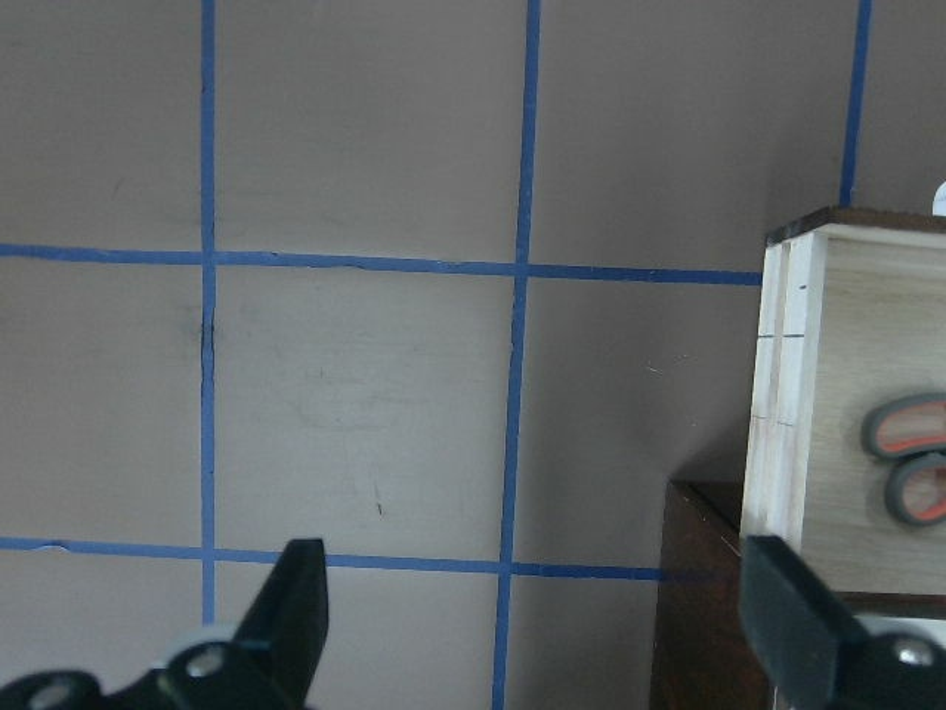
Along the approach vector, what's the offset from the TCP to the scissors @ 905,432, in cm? 25.2 centimeters.
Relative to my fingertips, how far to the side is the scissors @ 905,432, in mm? Right: 247 millimeters.
